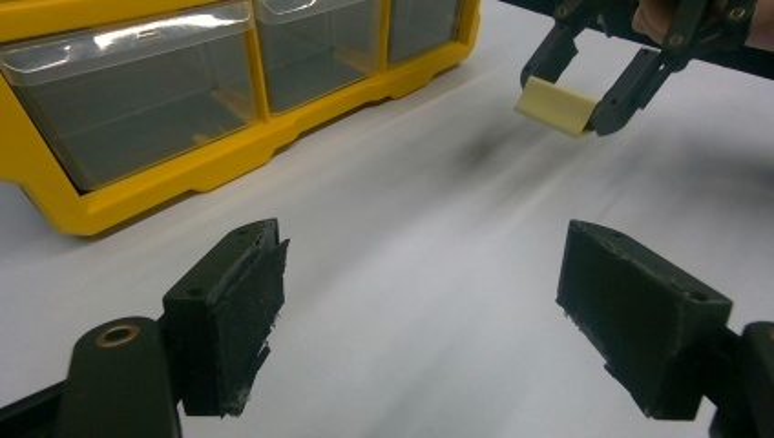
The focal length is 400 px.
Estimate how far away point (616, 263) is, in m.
0.07
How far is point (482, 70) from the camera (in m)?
0.43
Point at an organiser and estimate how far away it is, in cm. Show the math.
Location: (135, 92)
Opposite edges: (34, 120), (248, 77)
Size in the image = √((248 − 34)² + (120 − 77)²) = 218 px
Real size ≈ 11.4 cm
Depth = focal length × real size / size in the image = 400 × 11.4 / 218 = 20.9 cm
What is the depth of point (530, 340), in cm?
20.7
